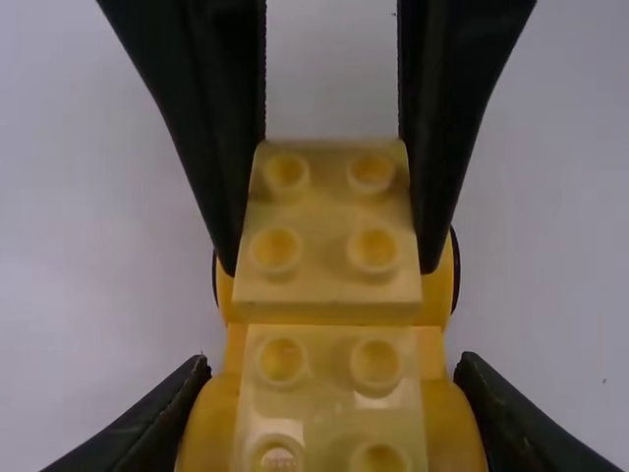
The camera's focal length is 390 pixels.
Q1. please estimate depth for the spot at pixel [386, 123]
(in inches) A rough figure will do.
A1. 6 inches.

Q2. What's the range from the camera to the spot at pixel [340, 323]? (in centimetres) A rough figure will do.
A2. 7 centimetres.

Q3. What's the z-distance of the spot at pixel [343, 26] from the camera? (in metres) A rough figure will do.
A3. 0.19 metres.

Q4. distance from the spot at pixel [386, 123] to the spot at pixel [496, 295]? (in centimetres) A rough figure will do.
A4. 8 centimetres.

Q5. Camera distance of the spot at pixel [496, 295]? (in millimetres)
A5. 116 millimetres.

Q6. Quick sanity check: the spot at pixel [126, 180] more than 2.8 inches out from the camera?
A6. Yes.

